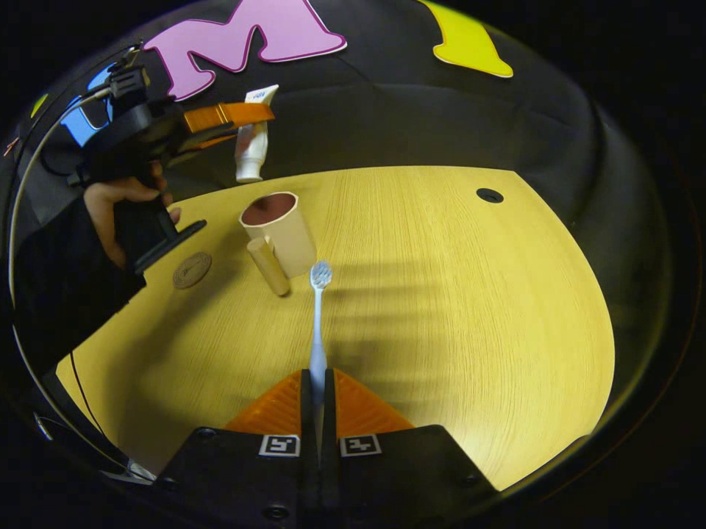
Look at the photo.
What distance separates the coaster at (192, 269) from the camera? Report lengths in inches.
14.0in
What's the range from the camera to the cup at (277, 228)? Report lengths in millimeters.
253mm
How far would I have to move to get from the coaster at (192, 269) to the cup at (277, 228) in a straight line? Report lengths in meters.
0.234m
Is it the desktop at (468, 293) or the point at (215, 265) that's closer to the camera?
the desktop at (468, 293)
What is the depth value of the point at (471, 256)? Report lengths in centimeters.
29.2cm
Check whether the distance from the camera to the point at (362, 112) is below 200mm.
no
